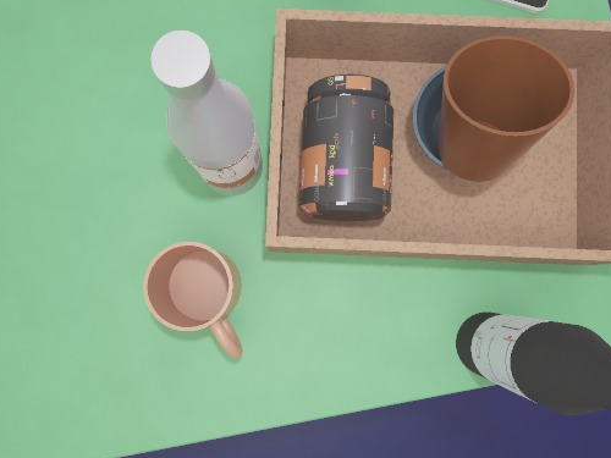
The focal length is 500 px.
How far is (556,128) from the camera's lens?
1.622 feet

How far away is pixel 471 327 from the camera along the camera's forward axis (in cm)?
44.8

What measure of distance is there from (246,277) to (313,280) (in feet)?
0.211

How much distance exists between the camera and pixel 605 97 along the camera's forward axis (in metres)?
0.453

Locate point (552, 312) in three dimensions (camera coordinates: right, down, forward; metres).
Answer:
(0.233, 0.079, 0.478)

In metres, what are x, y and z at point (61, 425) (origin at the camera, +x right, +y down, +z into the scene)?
(-0.228, 0.184, 0.450)

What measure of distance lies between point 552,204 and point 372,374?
0.777 ft

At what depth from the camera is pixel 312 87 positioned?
17.05 inches

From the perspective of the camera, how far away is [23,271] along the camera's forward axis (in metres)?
0.464

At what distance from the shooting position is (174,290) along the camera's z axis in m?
0.464

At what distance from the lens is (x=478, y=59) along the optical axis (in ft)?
1.268

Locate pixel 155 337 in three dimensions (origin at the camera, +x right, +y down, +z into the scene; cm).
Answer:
(-14.2, 10.3, 46.2)

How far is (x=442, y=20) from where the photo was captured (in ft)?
1.397

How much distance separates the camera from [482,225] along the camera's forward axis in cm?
48.2

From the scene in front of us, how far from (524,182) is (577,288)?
11.2 centimetres

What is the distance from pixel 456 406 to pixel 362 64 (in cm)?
96.2

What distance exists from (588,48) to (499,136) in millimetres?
196
